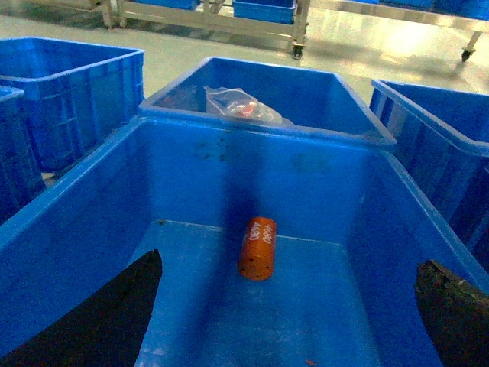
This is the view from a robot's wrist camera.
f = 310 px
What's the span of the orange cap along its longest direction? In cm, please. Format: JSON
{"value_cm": 8.9}
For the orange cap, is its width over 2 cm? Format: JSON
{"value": true}
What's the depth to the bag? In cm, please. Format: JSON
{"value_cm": 63.4}
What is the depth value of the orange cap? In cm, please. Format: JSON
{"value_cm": 39.7}
